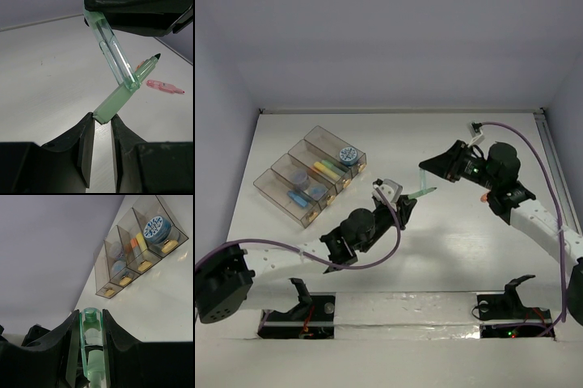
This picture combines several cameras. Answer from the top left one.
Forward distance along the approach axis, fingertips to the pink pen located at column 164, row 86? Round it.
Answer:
Approximately 24 cm
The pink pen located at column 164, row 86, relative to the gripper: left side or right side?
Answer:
Right
